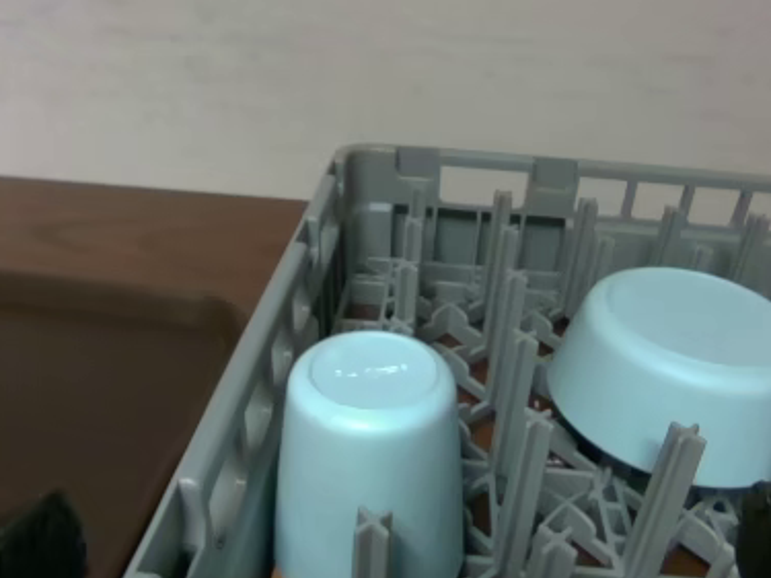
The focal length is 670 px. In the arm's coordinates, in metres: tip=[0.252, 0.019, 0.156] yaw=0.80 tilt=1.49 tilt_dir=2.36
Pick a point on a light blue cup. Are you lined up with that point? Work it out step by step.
Light blue cup: at (371, 430)
Spot straight below the gripper: below the image
Gap right in the image ≈ -0.006 m
Gap up in the image ≈ 0.095 m
Image right, in the arm's axes = (cos(yaw), sin(yaw)) = (cos(0.80), sin(0.80)) = (0.697, 0.717)
Image up, in the arm's axes = (-sin(yaw), cos(yaw)) = (-0.717, 0.697)
Move = gap right × image right + gap up × image up = -0.006 × (0.697, 0.717) + 0.095 × (-0.717, 0.697) = (-0.072, 0.062) m
Goal = tip + move = (0.252, 0.019) + (-0.072, 0.062) = (0.180, 0.081) m
Length of the move = √((-0.072)² + 0.062²) = 0.095 m
Lined up (within 0.02 m)? 0.095 ≥ 0.02, so no
